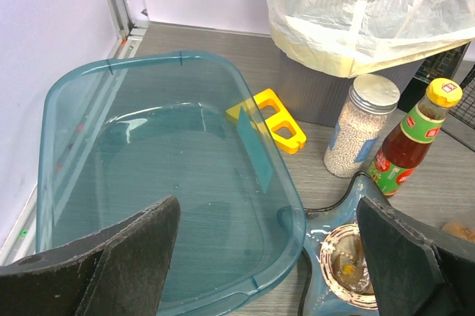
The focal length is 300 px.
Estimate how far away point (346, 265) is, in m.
0.37
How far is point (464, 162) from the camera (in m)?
0.51
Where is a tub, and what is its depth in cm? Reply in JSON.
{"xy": [157, 165], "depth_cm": 42.9}
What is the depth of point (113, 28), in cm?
62.4
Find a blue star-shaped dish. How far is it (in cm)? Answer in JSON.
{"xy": [327, 283], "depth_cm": 35.4}
